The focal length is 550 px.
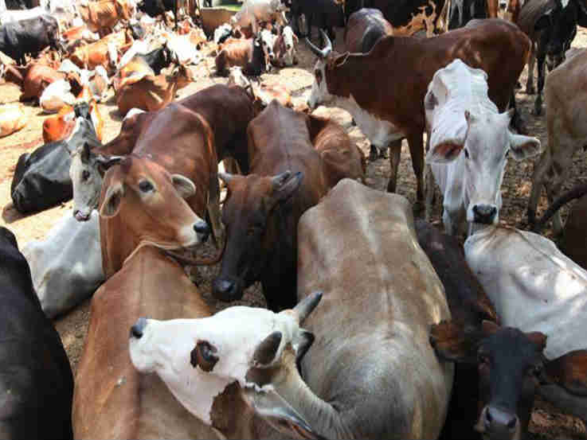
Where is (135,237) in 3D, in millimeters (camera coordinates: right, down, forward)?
(-1282, 142, 4475)

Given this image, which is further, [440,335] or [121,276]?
[121,276]

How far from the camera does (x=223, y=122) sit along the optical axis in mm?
6710

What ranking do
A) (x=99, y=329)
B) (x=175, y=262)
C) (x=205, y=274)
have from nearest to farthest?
(x=99, y=329)
(x=175, y=262)
(x=205, y=274)

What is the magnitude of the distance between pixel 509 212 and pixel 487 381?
411 cm

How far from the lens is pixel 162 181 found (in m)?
4.52

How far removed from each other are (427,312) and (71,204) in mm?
6791

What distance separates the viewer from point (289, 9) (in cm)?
1814

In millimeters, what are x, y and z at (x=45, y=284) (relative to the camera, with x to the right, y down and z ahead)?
(-2752, 714, 6069)

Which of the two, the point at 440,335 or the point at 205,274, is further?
the point at 205,274

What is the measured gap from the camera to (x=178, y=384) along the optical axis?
2773 millimetres

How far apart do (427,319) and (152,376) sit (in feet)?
5.43

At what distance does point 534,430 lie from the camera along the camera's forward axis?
4076 millimetres

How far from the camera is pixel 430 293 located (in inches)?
142

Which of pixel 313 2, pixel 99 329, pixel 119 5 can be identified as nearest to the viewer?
pixel 99 329

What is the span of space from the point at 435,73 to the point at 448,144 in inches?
86.9

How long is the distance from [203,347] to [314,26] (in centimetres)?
1662

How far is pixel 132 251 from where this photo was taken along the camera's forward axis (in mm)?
4471

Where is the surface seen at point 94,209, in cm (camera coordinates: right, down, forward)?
(-235, -12, 649)

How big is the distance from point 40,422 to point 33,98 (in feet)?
43.4

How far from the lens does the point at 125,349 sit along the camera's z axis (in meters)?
3.19

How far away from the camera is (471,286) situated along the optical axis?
3.97 metres

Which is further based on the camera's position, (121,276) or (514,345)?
(121,276)
